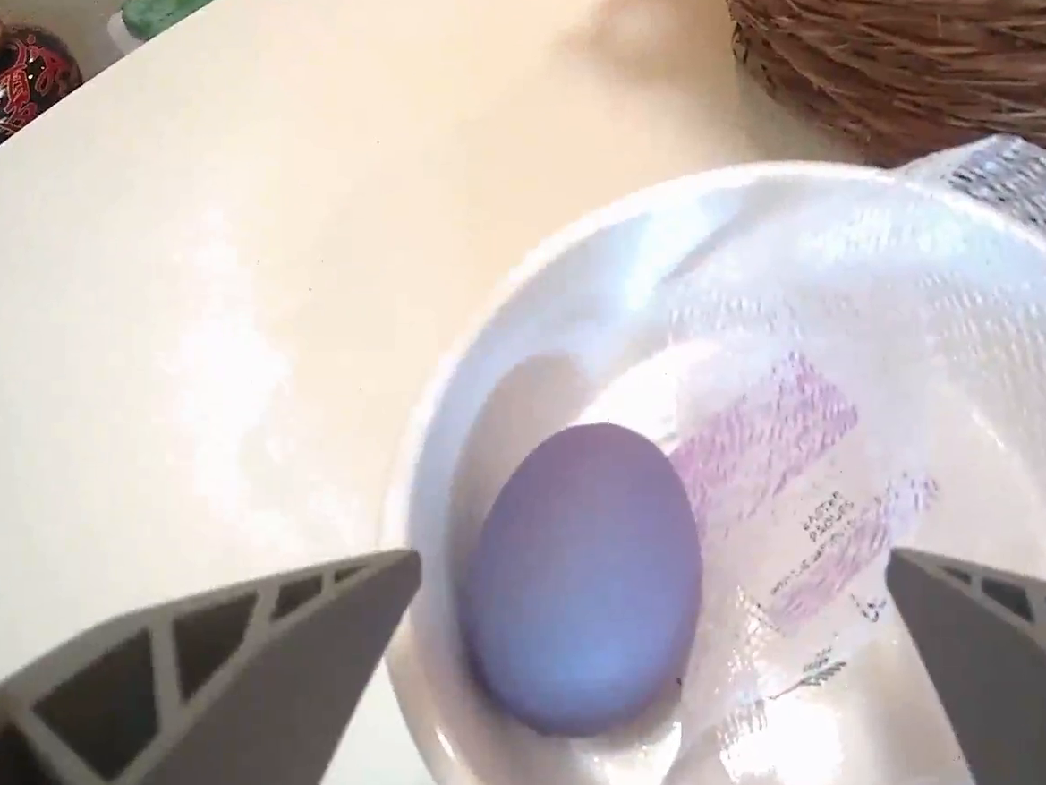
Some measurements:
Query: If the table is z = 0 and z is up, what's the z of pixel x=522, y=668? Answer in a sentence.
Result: It's 4.5 centimetres up.
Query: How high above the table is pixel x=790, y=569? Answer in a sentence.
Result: It's 1.8 centimetres up.
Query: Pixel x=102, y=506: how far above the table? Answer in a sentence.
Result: Its height is 0.0 centimetres.
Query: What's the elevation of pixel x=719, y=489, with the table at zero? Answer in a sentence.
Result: It's 2.0 centimetres up.
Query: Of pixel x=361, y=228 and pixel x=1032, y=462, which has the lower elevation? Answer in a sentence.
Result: It's pixel x=361, y=228.
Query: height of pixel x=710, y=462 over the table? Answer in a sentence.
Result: It's 2.1 centimetres up.
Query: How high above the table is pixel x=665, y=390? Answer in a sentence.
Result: It's 2.5 centimetres up.
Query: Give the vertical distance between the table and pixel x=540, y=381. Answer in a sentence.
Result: Its height is 3.6 centimetres.
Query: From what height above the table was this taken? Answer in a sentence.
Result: The camera is at 18.7 centimetres.
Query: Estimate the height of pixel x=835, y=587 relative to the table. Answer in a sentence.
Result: Its height is 1.8 centimetres.
